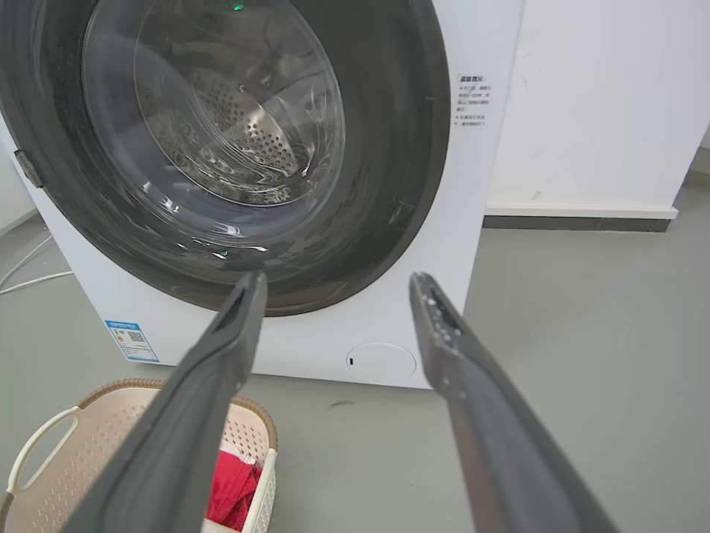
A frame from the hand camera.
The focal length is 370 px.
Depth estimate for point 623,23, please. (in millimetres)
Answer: In camera coordinates, point 623,23 has a depth of 781 millimeters.
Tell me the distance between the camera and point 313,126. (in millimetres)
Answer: Judging by eye, point 313,126 is 419 millimeters from the camera.
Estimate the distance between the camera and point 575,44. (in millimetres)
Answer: The depth of point 575,44 is 816 millimeters.
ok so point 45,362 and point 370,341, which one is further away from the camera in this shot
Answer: Given point 45,362 and point 370,341, the farther one from the lens is point 45,362.
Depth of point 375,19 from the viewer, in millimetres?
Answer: The camera depth at point 375,19 is 291 millimeters.
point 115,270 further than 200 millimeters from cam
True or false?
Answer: true
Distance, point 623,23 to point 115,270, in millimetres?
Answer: From point 623,23 to point 115,270 it is 1113 millimeters.
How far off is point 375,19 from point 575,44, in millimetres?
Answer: The segment joining point 575,44 and point 375,19 has a length of 765 millimeters.
